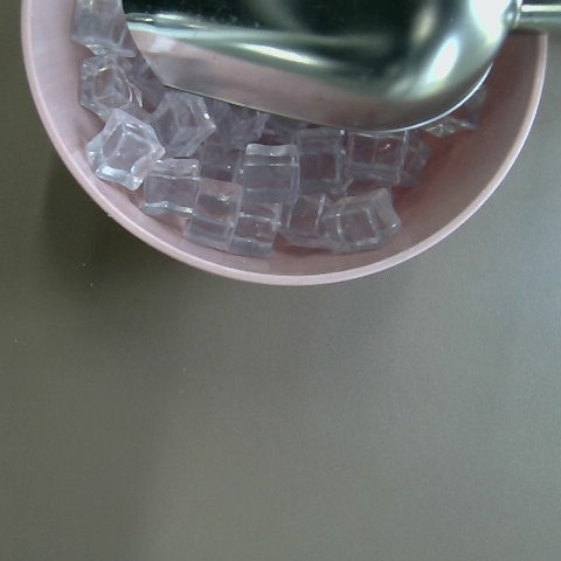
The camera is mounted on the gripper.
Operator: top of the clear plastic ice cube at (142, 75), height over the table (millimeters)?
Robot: approx. 58 mm
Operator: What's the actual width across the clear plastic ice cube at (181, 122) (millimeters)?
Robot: approx. 24 mm
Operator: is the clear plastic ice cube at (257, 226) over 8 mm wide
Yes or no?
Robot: yes
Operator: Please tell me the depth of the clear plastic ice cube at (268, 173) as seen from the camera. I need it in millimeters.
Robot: approx. 242 mm
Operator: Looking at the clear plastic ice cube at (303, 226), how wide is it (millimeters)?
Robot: approx. 17 mm
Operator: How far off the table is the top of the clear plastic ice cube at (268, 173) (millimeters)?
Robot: approx. 57 mm
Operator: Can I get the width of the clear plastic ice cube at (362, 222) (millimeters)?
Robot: approx. 31 mm
